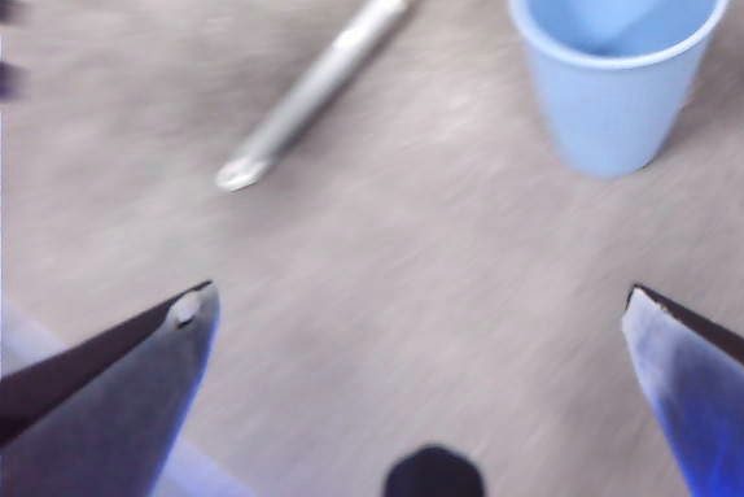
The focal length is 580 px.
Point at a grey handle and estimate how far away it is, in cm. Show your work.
Pixel: (353, 46)
Edge pixels: (297, 81), (324, 105)
Size in the image = sqrt((324 - 297)^2 + (105 - 81)^2) = 36 px
Actual size: about 2.2 cm
Distance = focal length * actual size / size in the image = 580 * 2.2 / 36 = 35.4 cm
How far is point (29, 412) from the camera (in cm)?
6.2
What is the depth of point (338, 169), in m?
0.357
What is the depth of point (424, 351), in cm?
29.1
